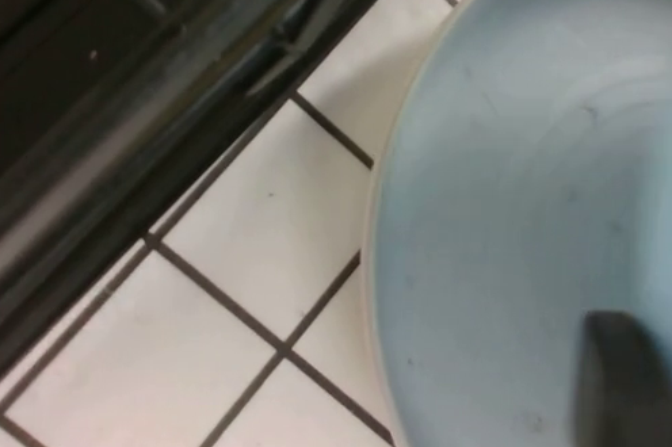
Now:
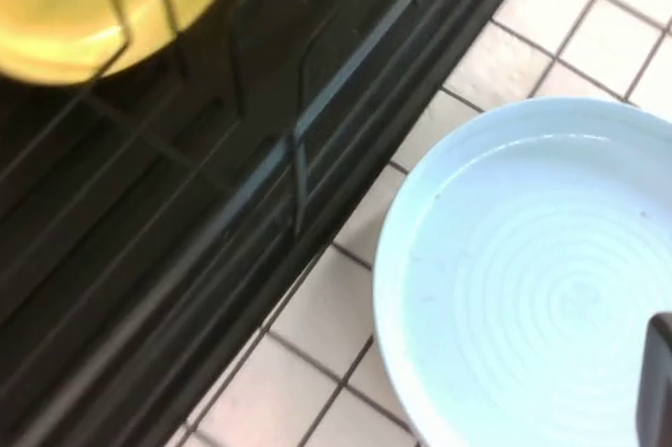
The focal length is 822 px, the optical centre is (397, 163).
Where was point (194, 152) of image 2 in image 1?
out of view
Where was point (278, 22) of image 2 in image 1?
out of view
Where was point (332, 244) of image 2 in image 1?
[301, 93]
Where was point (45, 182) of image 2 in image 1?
out of view
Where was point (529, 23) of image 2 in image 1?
out of view
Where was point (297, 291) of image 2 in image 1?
[230, 171]
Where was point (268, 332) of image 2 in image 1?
[171, 239]
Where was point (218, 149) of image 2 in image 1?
out of view
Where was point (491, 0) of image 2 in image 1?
out of view
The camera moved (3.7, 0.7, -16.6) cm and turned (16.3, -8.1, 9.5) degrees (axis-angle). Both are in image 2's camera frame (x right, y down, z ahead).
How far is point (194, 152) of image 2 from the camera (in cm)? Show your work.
In image 1: out of view, so can't triangulate
Estimated depth ≈ 37.3 cm
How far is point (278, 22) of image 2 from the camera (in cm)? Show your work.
In image 1: out of view, so can't triangulate
Estimated depth ≈ 40.3 cm
